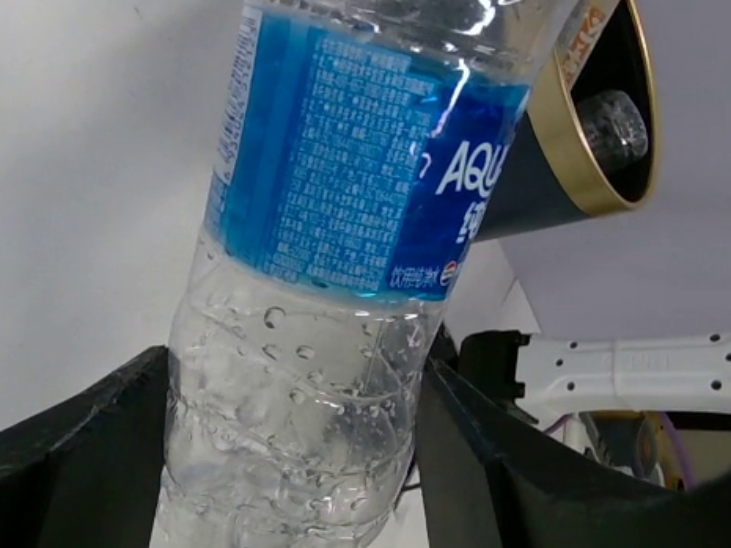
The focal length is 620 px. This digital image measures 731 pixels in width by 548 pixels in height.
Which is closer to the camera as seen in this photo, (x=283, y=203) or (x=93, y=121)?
(x=283, y=203)

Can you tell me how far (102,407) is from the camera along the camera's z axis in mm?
99

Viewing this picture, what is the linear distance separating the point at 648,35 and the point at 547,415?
38.1cm

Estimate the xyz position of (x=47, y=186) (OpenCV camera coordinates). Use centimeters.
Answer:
(-20.4, -5.7, 38.3)

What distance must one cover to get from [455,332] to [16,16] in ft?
1.745

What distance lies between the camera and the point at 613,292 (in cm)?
83.0

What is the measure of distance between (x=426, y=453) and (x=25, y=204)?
1.121ft

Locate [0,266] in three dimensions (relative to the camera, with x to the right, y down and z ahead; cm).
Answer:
(-21.9, -0.5, 35.4)

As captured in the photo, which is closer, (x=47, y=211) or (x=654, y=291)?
(x=47, y=211)

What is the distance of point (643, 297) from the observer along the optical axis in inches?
32.19

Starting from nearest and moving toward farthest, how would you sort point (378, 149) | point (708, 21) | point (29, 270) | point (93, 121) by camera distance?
point (378, 149)
point (29, 270)
point (93, 121)
point (708, 21)

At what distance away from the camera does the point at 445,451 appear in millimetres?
106

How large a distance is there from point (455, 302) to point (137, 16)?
1.498ft

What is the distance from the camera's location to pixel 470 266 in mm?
781

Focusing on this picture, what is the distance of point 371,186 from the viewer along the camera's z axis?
0.338 ft

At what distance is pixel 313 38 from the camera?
0.096 metres

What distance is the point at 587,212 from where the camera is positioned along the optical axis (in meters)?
0.445
